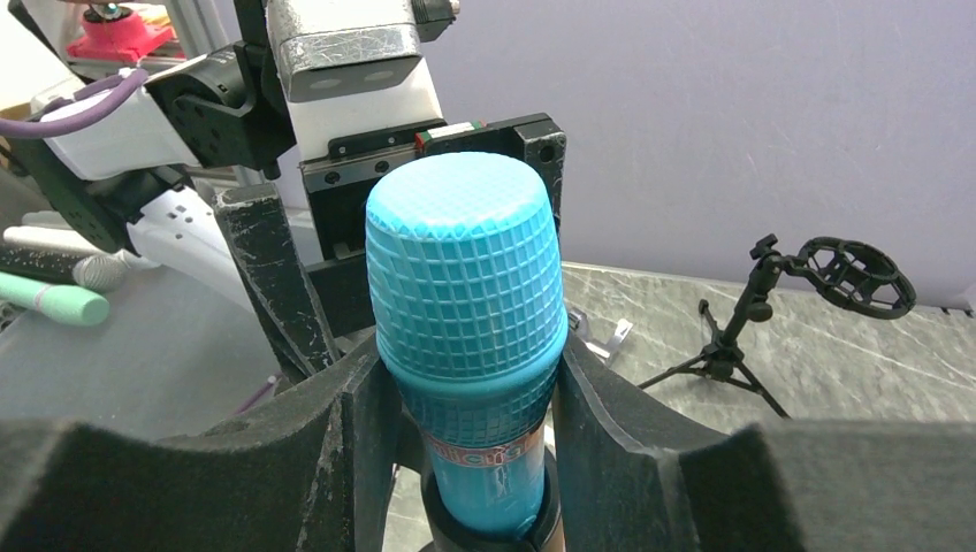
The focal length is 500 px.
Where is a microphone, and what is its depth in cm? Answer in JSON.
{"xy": [462, 246], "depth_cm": 8.8}
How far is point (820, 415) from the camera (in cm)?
54.7
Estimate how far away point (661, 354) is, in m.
0.599
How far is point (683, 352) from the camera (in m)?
0.602
